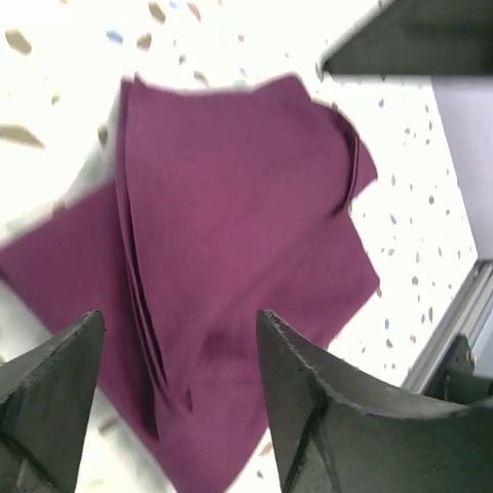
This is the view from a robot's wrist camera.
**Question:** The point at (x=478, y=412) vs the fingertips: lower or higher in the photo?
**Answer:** In the photo, the point at (x=478, y=412) appears lower than the fingertips.

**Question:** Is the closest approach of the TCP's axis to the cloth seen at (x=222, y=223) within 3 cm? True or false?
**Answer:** false

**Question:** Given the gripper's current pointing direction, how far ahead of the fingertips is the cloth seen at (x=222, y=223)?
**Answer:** Estimated 105 mm.

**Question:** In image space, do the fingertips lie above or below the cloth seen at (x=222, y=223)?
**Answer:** The fingertips appear below the cloth seen at (x=222, y=223) in the photo.

